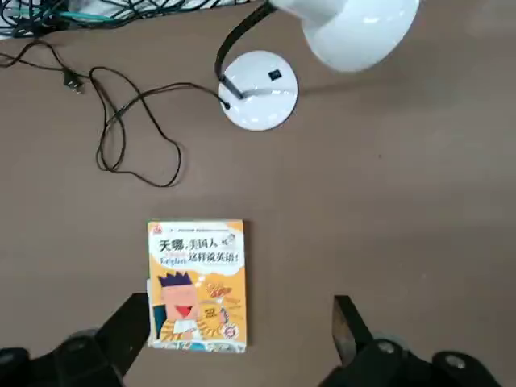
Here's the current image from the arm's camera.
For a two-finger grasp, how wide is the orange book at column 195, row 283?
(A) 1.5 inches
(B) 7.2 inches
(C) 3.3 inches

B

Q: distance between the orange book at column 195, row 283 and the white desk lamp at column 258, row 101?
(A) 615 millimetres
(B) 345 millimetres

B

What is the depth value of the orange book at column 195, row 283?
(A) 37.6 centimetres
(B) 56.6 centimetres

B

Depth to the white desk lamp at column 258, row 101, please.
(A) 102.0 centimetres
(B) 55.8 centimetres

B

